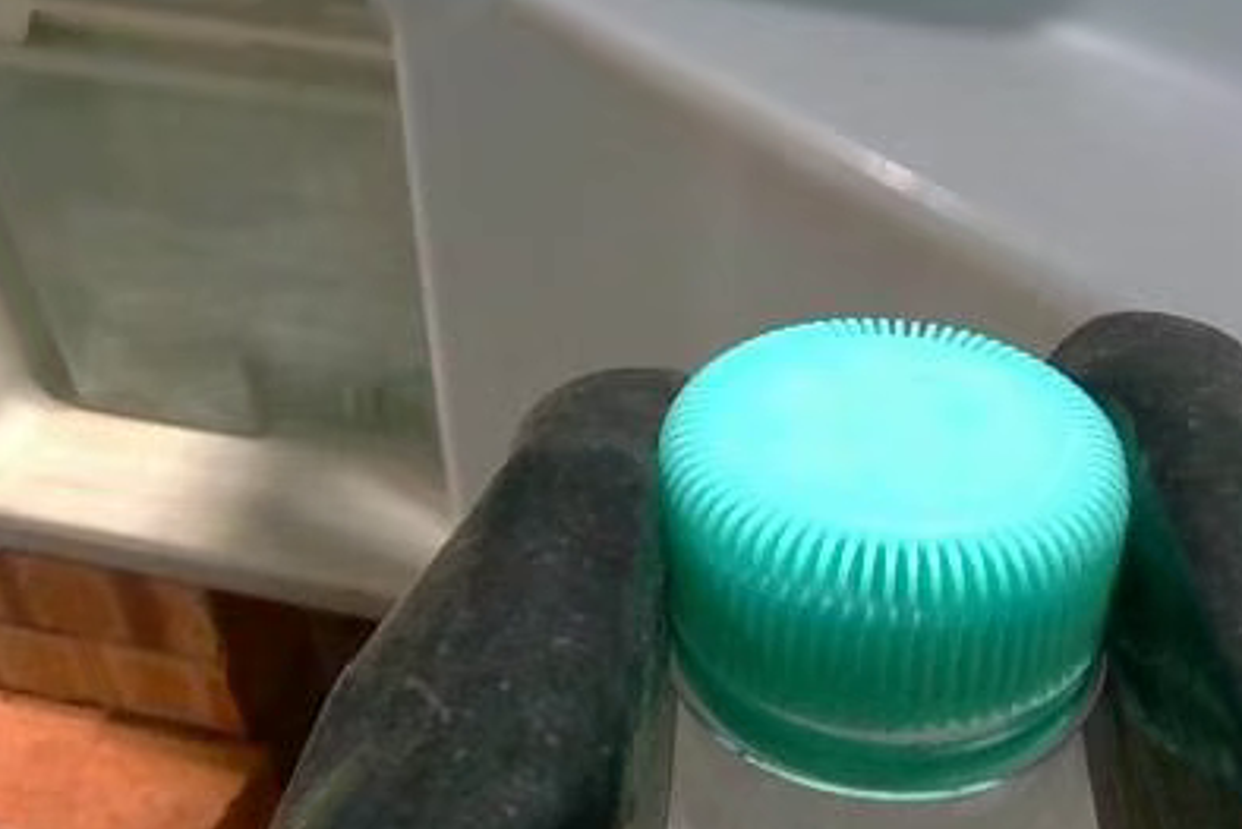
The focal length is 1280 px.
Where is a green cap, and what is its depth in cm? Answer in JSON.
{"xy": [893, 493], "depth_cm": 7.3}
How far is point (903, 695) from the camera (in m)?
0.071
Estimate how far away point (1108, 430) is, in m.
0.080
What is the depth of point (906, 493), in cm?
7.3
